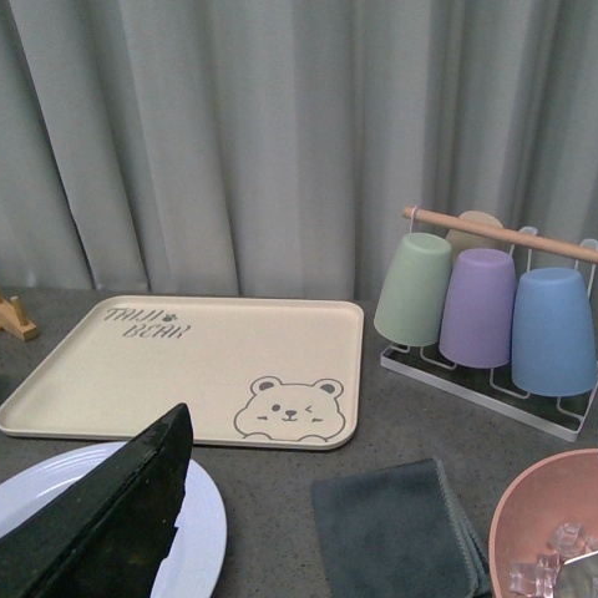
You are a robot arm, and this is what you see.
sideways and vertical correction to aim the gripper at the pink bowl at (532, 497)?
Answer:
12.3 cm to the right; 22.2 cm down
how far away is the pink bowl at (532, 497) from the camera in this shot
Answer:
34.8 cm
